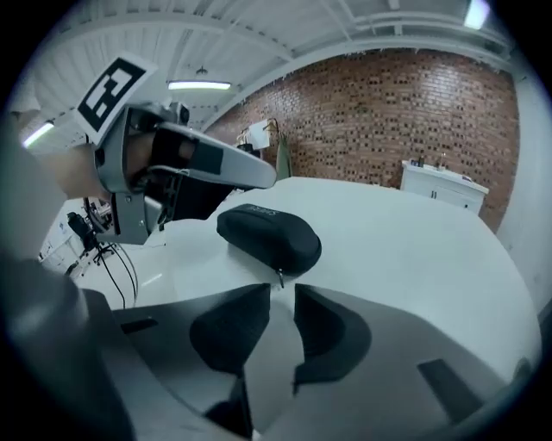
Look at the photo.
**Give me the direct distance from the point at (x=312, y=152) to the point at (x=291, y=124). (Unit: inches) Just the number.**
26.3

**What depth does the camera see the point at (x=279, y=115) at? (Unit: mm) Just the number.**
2051

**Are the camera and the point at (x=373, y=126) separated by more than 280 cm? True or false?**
false

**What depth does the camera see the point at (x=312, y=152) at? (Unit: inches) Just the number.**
78.5

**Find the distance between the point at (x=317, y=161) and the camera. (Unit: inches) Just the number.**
79.0

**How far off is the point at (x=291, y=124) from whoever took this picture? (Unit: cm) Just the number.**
199.2

